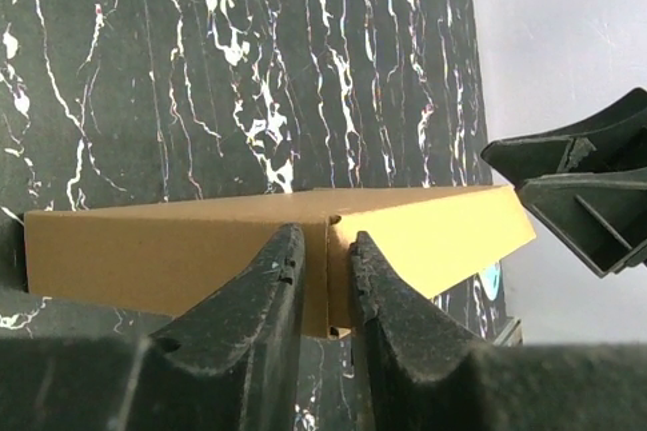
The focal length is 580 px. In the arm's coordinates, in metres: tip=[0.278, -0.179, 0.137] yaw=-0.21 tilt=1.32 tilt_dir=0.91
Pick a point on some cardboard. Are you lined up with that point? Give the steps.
Cardboard: at (143, 258)
Going straight down, the gripper lands at: (184, 246)
Offset right in the image ≈ -0.002 m
Offset up in the image ≈ -0.002 m
Image right, in the arm's axes = (cos(yaw), sin(yaw)) = (cos(-0.21), sin(-0.21)) = (0.978, -0.208)
Image up, in the arm's axes = (-sin(yaw), cos(yaw)) = (0.208, 0.978)
Move = offset right · image right + offset up · image up = -0.002 · (0.978, -0.208) + (-0.002) · (0.208, 0.978) = (-0.002, -0.002) m
New position = tip + move = (0.278, -0.179) + (-0.002, -0.002) = (0.276, -0.181) m
Distance to move = √((-0.002)² + (-0.002)²) = 0.003 m
Lined up (within 0.02 m)? 0.003 < 0.02, so yes
